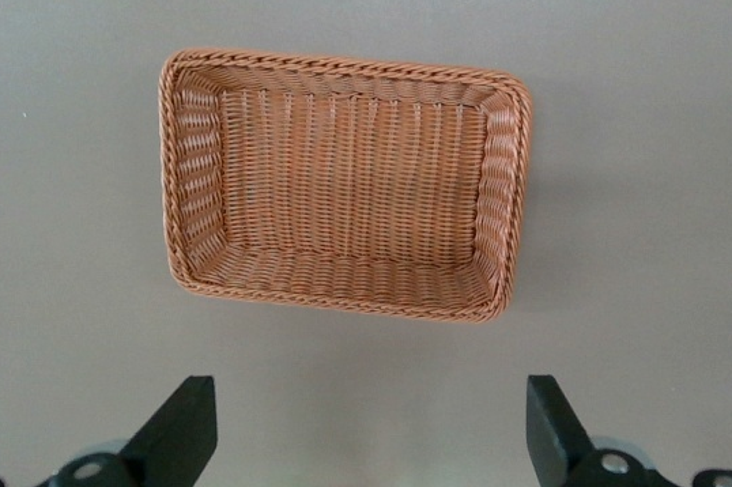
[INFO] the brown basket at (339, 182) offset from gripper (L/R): 0.060 meters to the left
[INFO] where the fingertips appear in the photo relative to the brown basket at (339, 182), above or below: below
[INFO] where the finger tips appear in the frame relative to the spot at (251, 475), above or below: above
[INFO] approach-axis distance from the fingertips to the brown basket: 0.394 meters
